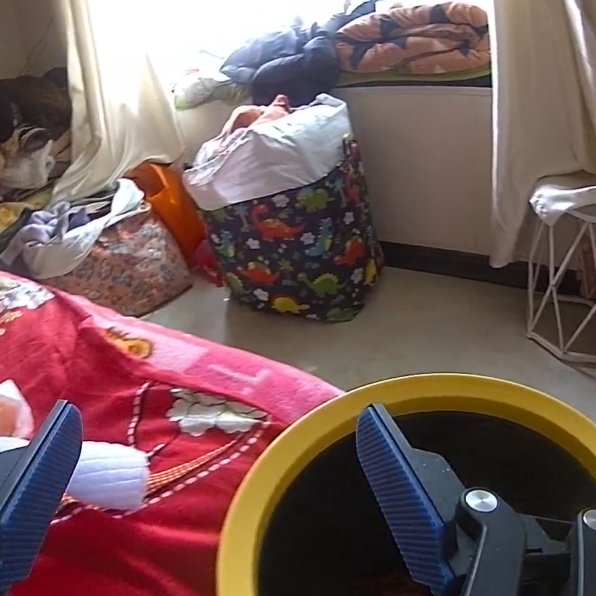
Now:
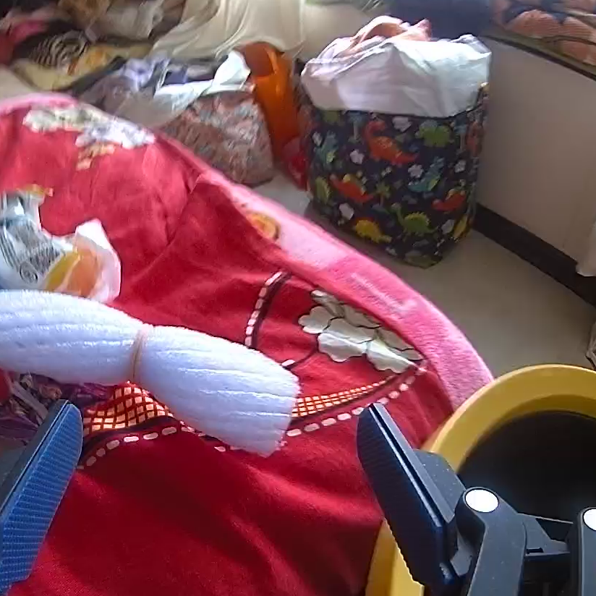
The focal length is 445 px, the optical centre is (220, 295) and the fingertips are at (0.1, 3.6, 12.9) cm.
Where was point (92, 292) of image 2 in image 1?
[15, 431]
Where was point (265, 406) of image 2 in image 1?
[121, 477]
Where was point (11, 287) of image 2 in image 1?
out of view
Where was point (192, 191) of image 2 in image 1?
[78, 336]
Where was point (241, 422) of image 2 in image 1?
[106, 491]
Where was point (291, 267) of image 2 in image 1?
[155, 376]
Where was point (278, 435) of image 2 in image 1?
[139, 494]
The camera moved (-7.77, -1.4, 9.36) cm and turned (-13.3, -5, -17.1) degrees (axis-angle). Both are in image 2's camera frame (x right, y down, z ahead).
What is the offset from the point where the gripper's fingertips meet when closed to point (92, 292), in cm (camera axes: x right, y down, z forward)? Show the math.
Match in image 1: (15, 431)
Lens distortion: too large to triangulate
Depth ≈ 25.2 cm
Right of the camera ≈ -7.5 cm
Down from the camera ≈ -0.2 cm
Offset = (right, down, depth) - fingertips = (-7.5, -0.2, 25.2) - (0.1, 3.6, 12.9) = (-7.6, -3.8, 12.3) cm
Would closing now pinch that exact spot? no
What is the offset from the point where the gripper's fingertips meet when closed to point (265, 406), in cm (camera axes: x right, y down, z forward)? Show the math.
Match in image 1: (121, 477)
Lens distortion: too large to triangulate
Depth ≈ 17.9 cm
Right of the camera ≈ 1.9 cm
Down from the camera ≈ 4.6 cm
Offset = (right, down, depth) - fingertips = (1.9, 4.6, 17.9) - (0.1, 3.6, 12.9) = (1.8, 1.0, 5.0) cm
Would closing now pinch that exact spot? no
